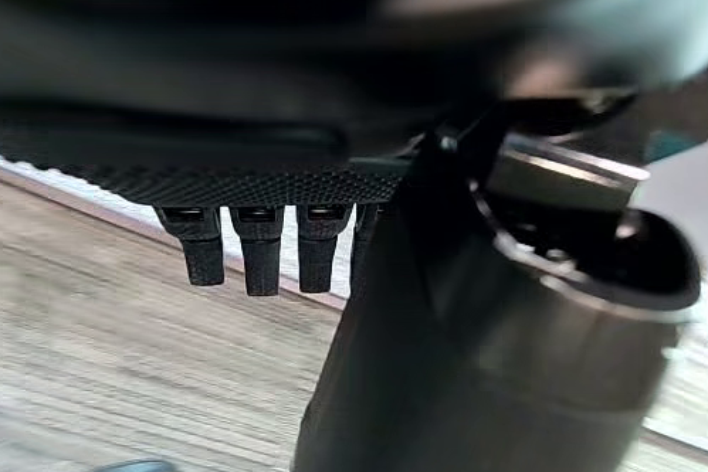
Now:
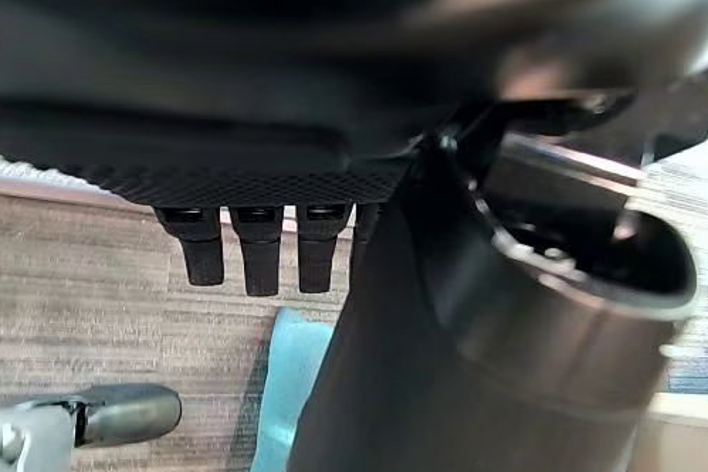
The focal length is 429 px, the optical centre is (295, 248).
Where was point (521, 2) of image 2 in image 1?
on the gripper
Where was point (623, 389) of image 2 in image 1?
on the gripper
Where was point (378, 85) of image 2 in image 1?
on the gripper
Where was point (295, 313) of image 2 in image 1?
hidden
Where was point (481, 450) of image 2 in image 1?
on the gripper
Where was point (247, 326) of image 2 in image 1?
hidden
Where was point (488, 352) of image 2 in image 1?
on the gripper
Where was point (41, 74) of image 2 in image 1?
on the gripper
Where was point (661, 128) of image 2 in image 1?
on the gripper
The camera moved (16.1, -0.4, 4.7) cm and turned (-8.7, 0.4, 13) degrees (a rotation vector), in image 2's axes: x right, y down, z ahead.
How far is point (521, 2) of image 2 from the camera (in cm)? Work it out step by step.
Same point in image 1: it moves with the camera, so can't triangulate
Depth ≈ 4.4 cm
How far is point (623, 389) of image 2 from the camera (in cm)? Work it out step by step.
Same point in image 1: it moves with the camera, so can't triangulate
Depth ≈ 5.7 cm
